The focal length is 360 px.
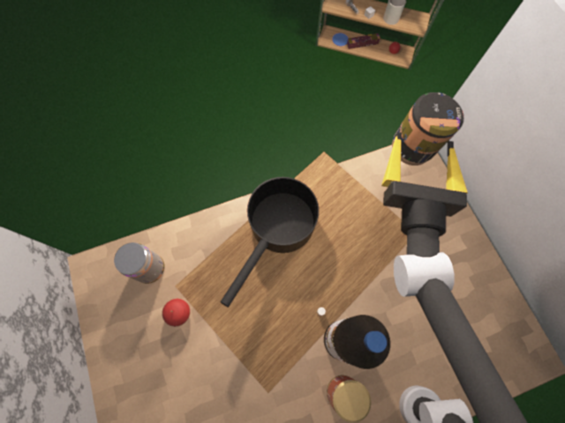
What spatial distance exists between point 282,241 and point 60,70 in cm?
200.6

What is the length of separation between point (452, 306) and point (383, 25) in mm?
1836

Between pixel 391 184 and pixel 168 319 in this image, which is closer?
pixel 391 184

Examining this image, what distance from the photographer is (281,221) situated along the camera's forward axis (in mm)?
918

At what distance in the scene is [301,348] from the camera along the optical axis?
0.820m

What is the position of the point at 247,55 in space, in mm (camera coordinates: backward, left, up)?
(-2154, 211, 950)

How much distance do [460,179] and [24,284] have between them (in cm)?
83.7

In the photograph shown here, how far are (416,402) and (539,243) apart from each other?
1.451 feet

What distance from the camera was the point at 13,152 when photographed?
192.3cm

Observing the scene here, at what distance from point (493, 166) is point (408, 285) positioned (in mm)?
492

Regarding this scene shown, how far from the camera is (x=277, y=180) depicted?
2.851 feet

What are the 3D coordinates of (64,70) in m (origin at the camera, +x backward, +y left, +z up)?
(-2.108, 1.291, 0.840)

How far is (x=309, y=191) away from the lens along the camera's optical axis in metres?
0.860

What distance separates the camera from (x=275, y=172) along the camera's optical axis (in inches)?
74.47

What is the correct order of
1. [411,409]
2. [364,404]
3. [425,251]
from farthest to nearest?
[411,409], [364,404], [425,251]

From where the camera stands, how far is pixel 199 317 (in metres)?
0.842

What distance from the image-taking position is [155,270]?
0.821m

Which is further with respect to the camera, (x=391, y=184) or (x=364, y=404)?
(x=364, y=404)

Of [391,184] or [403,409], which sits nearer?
[391,184]

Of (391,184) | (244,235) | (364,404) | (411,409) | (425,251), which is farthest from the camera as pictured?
(244,235)

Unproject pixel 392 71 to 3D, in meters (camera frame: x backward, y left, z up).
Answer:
(-2.119, -0.655, 0.834)

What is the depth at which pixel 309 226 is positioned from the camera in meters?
0.915

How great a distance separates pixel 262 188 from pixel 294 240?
0.155 metres
